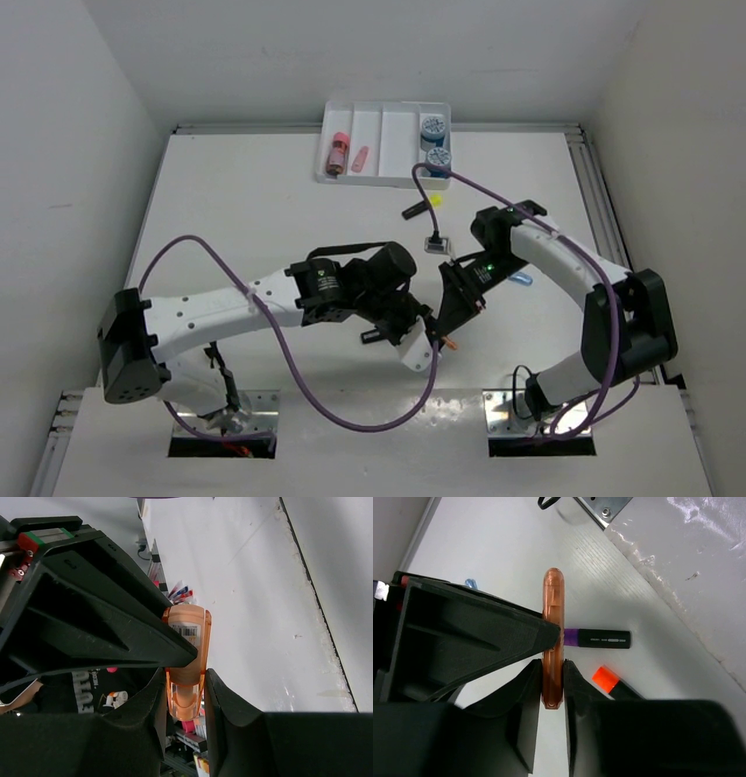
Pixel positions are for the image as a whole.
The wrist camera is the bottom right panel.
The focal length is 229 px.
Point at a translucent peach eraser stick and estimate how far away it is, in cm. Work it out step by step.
Pixel: (553, 599)
Edges: (552, 709), (553, 568)
Size in the image = sqrt((553 - 552)^2 + (709 - 568)^2) = 141 px
Physical size ≈ 8.3 cm
Distance from the camera = focal length * physical size / size in the image = 229 * 8.3 / 141 = 13.5 cm
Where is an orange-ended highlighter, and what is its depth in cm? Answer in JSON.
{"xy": [606, 679], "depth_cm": 31.9}
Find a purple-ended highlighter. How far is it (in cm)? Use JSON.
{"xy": [603, 638], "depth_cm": 31.5}
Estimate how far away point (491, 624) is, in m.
0.126
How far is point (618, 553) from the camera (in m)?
0.302
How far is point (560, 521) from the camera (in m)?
0.336
